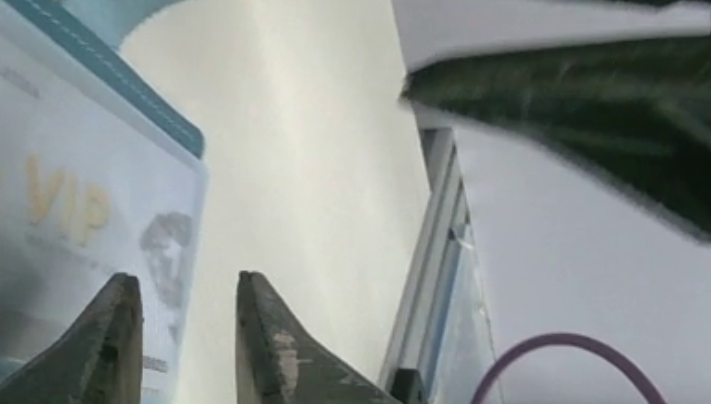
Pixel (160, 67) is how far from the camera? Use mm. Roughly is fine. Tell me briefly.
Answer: Depth: 203 millimeters.
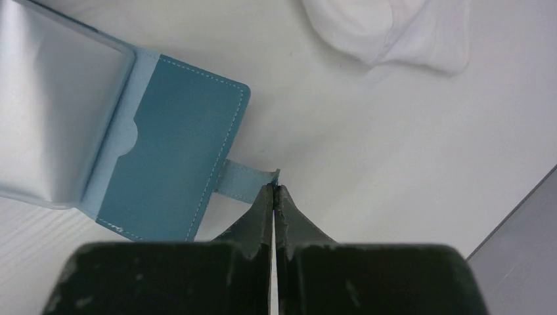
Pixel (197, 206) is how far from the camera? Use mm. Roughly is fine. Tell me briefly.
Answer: Depth: 151 millimeters.
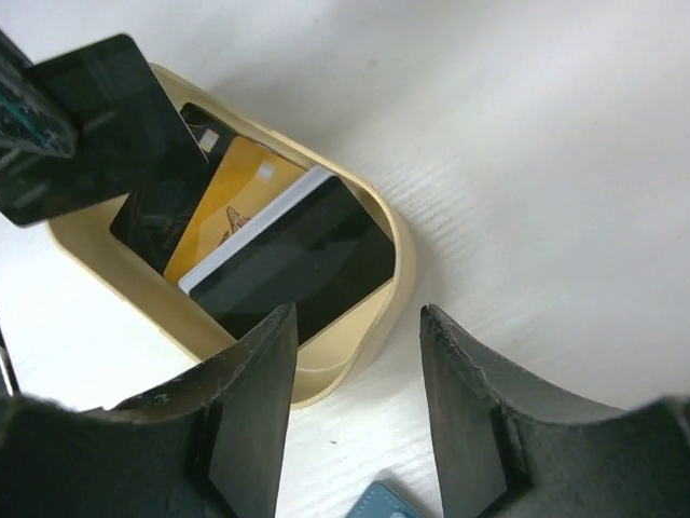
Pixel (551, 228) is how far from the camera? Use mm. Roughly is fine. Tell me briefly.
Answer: Depth: 197 millimeters.
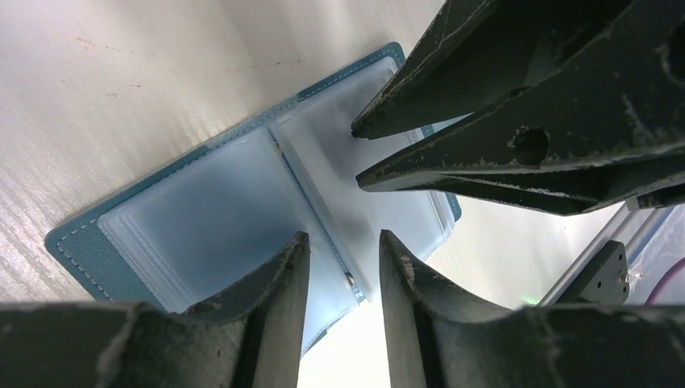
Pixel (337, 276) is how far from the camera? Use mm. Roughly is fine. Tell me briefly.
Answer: Depth: 166 millimeters.
